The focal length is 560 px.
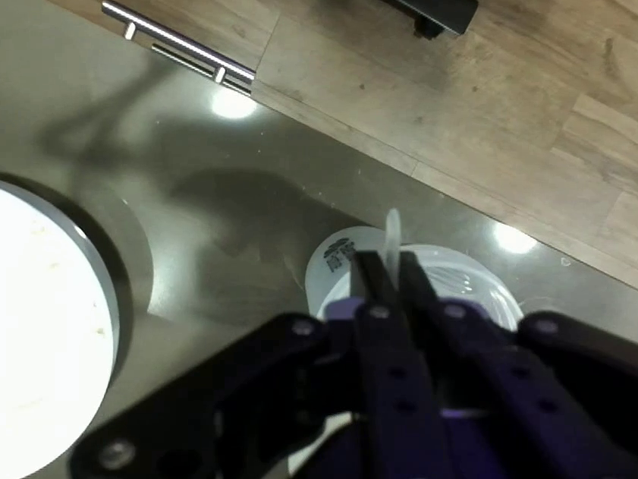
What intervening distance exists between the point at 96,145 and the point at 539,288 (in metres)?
0.30

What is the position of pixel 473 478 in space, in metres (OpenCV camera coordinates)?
(0.023, 0.035, 0.084)

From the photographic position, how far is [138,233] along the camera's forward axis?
0.34m

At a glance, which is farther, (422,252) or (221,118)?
(221,118)

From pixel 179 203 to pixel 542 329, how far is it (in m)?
0.25

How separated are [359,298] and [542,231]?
1.35 meters

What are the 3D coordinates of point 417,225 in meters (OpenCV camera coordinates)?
(0.063, -0.009, 0.359)

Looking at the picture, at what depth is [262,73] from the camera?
3.969 feet

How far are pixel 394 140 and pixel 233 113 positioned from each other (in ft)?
3.28

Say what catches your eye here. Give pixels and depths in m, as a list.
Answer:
- white bowl (58, 298): 0.274 m

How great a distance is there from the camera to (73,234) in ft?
0.90

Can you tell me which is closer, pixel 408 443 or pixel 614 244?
pixel 408 443

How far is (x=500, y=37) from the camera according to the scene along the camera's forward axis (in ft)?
4.17

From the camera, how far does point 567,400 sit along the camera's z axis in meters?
0.09

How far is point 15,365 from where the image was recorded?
0.915 feet

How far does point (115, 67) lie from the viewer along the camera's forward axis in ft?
1.03

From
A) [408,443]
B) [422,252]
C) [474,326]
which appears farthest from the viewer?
[422,252]

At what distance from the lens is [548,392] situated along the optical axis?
0.313 feet
